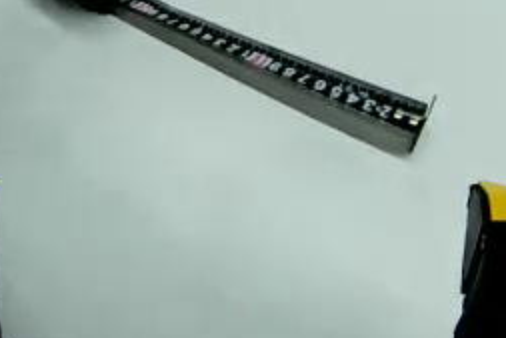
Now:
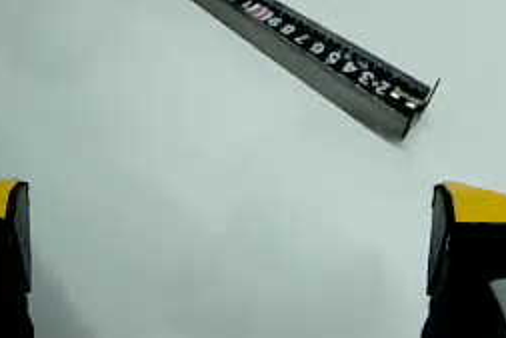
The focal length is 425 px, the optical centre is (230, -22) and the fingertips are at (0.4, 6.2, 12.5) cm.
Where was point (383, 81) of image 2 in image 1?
[384, 105]
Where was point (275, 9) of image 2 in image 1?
[273, 54]
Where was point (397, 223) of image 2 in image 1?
[411, 234]
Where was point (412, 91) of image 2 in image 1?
[411, 109]
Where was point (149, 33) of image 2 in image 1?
[142, 92]
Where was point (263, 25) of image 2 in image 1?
[264, 71]
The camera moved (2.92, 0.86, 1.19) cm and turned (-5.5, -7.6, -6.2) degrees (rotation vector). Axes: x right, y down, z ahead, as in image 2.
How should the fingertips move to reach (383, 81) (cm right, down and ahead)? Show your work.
In image 1: (384, 105)
Lens distortion: significant, but it mostly cancels in the depth
Corrected for the turn = (384, 105) rotated by (5.5, 7.6, 6.2) degrees = (433, 87)
Shift in x = 433 − 383 = 50 px
Pixels from centre = 433 − 230 = 203 px
Depth = (focal length × move right − pixels from centre × move ahead) ÷ shift = (425 × 2.92 − 203 × 1.19) ÷ 50 = (1241 − 241.57) ÷ 50 = 999.43 ÷ 50 = 20.0 cm
Right of the camera ≈ 7.7 cm
Down from the camera ≈ 5.2 cm
Offset = (right, down, depth) − fingertips = (7.7, 5.2, 20.0) − (0.4, 6.2, 12.5) = (7.3, -1.0, 7.5) cm
Is that point where the fingertips would close? no
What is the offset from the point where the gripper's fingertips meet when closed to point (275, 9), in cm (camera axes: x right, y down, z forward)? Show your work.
In image 1: (273, 54)
Lens distortion: small
Corrected for the turn = (273, 54) rotated by (5.5, 7.6, 6.2) degrees = (324, 21)
Shift in x = 324 − 275 = 49 px
Pixels from centre = 324 − 230 = 94 px
Depth = (focal length × move right − pixels from centre × move ahead) ÷ shift = (425 × 2.92 − 94 × 1.19) ÷ 49 = (1241 − 111.86) ÷ 49 = 1129.14 ÷ 49 = 23.0 cm
Right of the camera = (x − centre x) × depth ÷ focal length = (275 − 230) × 23.0 ÷ 425 = 2.4 cm
Down from the camera = (y − centre y) × depth ÷ focal length = (9 − (-22)) × 23.0 ÷ 425 = 1.7 cm
Offset = (right, down, depth) − fingertips = (2.4, 1.7, 23.0) − (0.4, 6.2, 12.5) = (2.0, -4.5, 10.5) cm
Is that point where the fingertips would close? no
